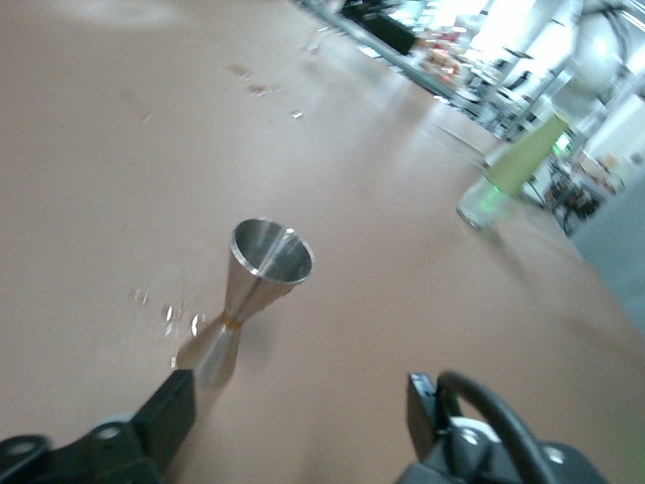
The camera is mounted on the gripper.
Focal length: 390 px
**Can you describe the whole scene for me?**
A shiny metal jigger stands on a brownish tabletop with drops of clear liquid scattered nearby, and a pale green bottle-like object with a clear end is farther back. Black gripper parts show along the bottom edge. Beyond the table is a blurry, cluttered, brightly lit room.

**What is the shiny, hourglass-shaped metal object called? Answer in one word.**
Jigger

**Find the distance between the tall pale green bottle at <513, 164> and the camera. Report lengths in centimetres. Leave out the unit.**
69.3

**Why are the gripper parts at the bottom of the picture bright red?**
They aren't red; the gripper parts at the bottom are black.

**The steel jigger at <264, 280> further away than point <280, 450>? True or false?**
False

